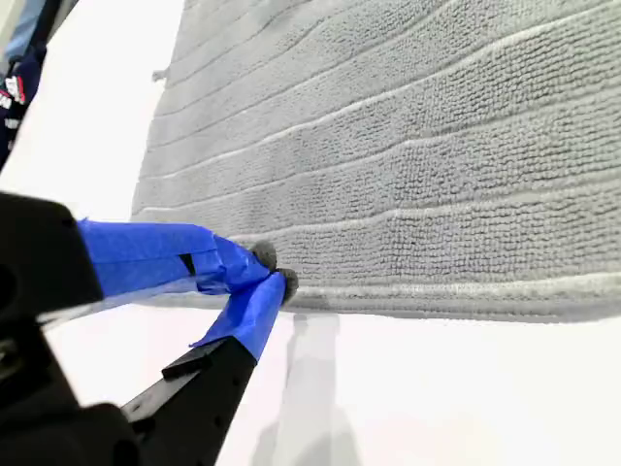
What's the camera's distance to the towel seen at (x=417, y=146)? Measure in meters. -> 0.144 m
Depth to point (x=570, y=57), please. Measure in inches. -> 4.7 in
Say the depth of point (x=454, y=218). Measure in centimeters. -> 12.7 cm
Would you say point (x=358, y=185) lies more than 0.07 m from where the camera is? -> Yes
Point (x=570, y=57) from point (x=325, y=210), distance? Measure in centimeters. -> 8.8 cm
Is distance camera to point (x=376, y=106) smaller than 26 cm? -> Yes
